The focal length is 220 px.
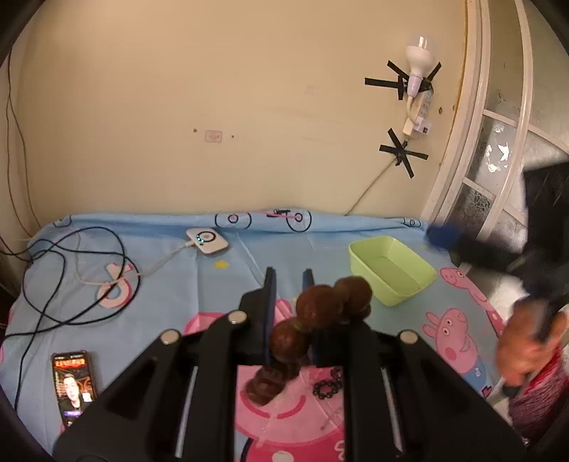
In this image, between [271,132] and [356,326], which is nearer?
[356,326]

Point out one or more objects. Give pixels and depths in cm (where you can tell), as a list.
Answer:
- white charger (207, 241): 42.0 cm
- sheet (178, 284): 32.4 cm
- green tray (391, 270): 46.7 cm
- phone (74, 386)
- small black bracelet (327, 386)

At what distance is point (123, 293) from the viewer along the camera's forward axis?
272 millimetres

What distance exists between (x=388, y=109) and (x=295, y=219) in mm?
382

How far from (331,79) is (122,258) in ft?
1.853

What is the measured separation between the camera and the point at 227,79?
0.343 metres

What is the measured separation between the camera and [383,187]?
60.6 centimetres

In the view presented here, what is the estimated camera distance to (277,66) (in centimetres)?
35.5

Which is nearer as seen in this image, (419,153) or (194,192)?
(194,192)

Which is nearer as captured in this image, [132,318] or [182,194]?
[132,318]

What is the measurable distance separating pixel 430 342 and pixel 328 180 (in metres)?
0.433

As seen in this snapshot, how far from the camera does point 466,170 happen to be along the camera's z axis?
0.577 m

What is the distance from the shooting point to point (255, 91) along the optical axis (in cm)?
37.2

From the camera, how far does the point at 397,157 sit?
561 mm

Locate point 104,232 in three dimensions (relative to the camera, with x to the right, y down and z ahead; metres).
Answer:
(-0.399, 0.014, 0.365)

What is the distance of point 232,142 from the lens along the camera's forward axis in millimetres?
414

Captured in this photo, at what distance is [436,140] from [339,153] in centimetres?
40.2

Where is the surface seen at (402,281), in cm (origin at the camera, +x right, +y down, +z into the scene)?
(26.3, 12.3, 43.8)
